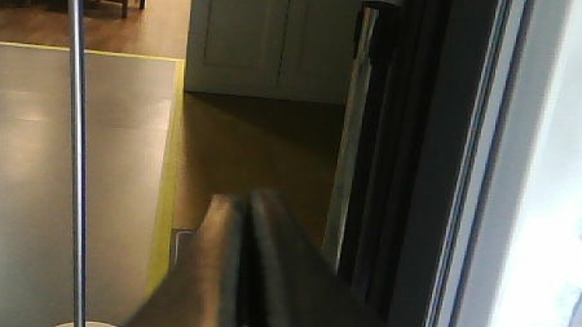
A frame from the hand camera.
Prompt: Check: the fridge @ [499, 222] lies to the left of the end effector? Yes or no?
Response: no

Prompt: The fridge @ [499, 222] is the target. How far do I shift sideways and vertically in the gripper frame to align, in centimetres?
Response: Shift 20.6 cm right and 22.2 cm down.

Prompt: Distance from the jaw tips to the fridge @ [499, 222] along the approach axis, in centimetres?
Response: Estimated 31.9 cm.

